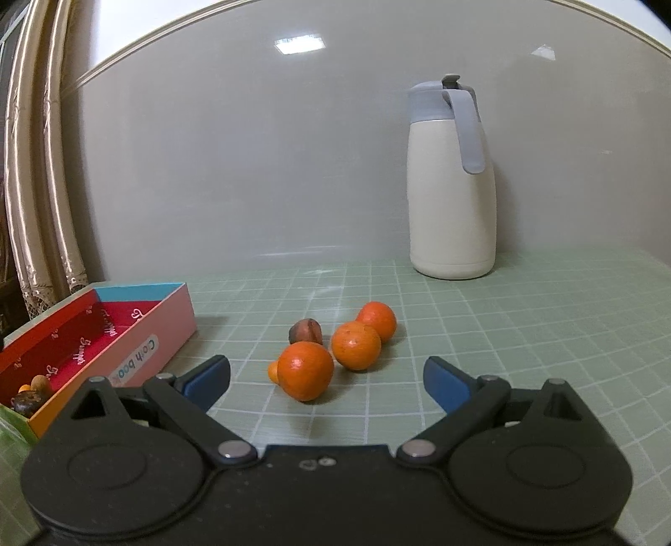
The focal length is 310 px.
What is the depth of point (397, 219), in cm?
50.4
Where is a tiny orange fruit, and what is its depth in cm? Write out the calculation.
Position in the image: (378, 315)
Edges: (363, 306), (394, 332)
Size in the image = sqrt((394 - 363)^2 + (332 - 306)^2) = 40 px
True size ≈ 3.6 cm
Depth = focal length * true size / size in the image = 310 * 3.6 / 40 = 27.9 cm
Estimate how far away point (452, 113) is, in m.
0.318
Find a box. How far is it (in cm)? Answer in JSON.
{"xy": [108, 329], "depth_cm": 34.8}
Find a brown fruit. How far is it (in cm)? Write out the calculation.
Position in the image: (306, 330)
Edges: (289, 330), (321, 331)
Size in the image = sqrt((321 - 289)^2 + (331 - 330)^2) = 32 px
True size ≈ 2.8 cm
Depth = focal length * true size / size in the image = 310 * 2.8 / 32 = 27.1 cm
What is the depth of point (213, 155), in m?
0.515
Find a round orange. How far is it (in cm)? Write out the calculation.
Position in the image: (355, 342)
Edges: (335, 331), (376, 359)
Size in the image = sqrt((376 - 335)^2 + (359 - 331)^2) = 50 px
True size ≈ 3.8 cm
Depth = focal length * true size / size in the image = 310 * 3.8 / 50 = 23.6 cm
